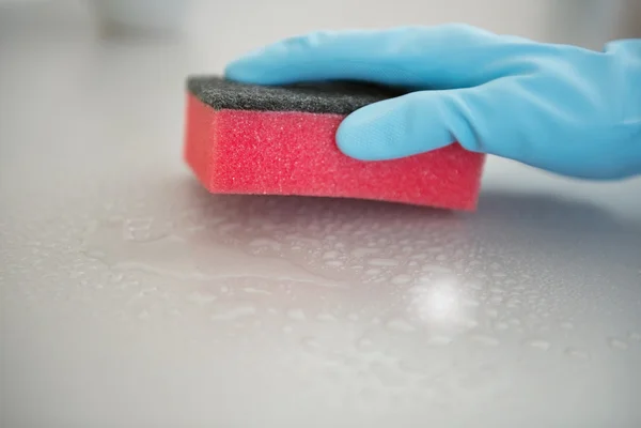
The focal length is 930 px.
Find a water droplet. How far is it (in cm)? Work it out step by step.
Position in the image: (235, 312)
Endpoints: (212, 318), (255, 308)
Size in pixels = sqrt((255 - 212)^2 + (318 - 308)^2) = 44 px
Real size: about 1.3 cm
Depth = focal length * real size / size in pixels = 930 * 1.3 / 44 = 27.5 cm
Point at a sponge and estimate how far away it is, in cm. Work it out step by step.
Position in the image: (309, 147)
Endpoints: (187, 119), (480, 183)
Size in pixels = sqrt((480 - 187)^2 + (183 - 119)^2) = 300 px
Real size: about 10.5 cm
Depth = focal length * real size / size in pixels = 930 * 10.5 / 300 = 32.5 cm
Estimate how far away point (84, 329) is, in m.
0.257
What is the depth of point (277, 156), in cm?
32.3
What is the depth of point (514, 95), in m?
0.324
